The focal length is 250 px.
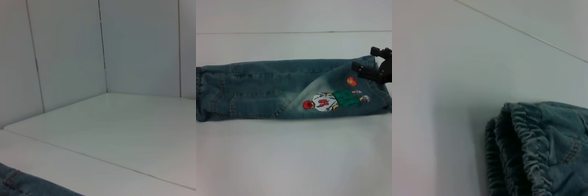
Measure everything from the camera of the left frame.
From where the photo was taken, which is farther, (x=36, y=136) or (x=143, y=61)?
(x=143, y=61)

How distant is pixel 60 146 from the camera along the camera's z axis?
624 mm

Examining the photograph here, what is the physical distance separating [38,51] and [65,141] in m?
0.389

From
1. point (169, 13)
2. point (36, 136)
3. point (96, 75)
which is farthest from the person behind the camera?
point (96, 75)

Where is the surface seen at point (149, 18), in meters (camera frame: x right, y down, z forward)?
(0.195, -0.299, 0.936)

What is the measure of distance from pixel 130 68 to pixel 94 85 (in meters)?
0.177

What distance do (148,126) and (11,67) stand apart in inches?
19.10

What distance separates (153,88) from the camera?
1.018 metres

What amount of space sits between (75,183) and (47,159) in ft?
0.450

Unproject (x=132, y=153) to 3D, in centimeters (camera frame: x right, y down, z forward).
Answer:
(7.6, 12.0, 54.0)

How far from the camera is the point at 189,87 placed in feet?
3.019

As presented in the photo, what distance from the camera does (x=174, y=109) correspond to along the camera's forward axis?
2.742 feet

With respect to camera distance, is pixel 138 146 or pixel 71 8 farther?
pixel 71 8

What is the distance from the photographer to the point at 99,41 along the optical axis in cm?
108.7

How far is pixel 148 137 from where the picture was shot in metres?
0.618

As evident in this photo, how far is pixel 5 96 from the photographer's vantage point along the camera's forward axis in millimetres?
833

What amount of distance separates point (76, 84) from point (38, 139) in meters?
0.388

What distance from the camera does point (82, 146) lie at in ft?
1.992

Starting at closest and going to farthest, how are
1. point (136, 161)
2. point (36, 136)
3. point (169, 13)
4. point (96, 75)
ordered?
point (136, 161) < point (36, 136) < point (169, 13) < point (96, 75)

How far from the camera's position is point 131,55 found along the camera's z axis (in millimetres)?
1033

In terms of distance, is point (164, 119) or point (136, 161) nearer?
point (136, 161)

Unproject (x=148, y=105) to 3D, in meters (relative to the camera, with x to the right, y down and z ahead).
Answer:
(0.185, 0.029, 0.906)

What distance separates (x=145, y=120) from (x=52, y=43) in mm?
448
